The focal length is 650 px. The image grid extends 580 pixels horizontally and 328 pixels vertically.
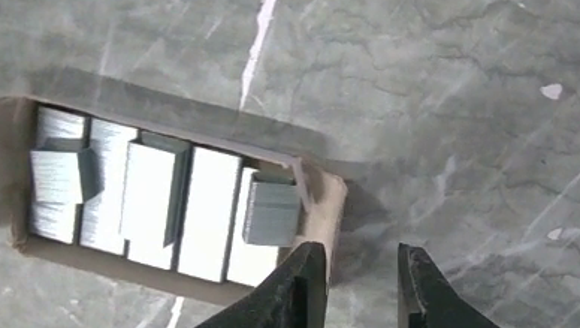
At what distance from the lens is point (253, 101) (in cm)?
16.3

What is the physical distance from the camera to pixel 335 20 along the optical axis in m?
0.153

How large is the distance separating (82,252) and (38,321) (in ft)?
0.090

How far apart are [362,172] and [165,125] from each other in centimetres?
5.2

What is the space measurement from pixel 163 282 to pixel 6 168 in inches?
1.94

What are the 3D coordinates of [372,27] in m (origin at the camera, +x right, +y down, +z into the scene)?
(0.020, -0.032, 0.152)

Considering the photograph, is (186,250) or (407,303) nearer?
(407,303)

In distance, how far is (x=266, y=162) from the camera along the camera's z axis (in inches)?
6.57

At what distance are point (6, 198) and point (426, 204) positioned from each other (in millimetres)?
109

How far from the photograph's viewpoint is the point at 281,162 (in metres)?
0.165

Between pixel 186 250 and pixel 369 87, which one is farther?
pixel 186 250

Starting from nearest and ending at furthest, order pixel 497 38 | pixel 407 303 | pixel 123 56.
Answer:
1. pixel 407 303
2. pixel 497 38
3. pixel 123 56

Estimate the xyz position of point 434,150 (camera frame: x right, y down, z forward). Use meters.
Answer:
(0.035, -0.003, 0.155)

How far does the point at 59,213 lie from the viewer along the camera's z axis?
0.182 metres

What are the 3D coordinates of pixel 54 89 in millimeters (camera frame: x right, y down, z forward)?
(-59, -19, 175)

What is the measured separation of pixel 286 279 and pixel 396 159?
0.050 m

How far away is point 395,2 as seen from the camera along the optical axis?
0.149 metres

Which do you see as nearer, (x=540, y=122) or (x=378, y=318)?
(x=540, y=122)

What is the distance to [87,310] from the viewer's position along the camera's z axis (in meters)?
0.191

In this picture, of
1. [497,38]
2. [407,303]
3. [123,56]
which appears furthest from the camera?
[123,56]

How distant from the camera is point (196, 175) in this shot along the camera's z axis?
17.1 cm

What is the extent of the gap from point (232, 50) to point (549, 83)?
0.250 feet

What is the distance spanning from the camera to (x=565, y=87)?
14.4 centimetres
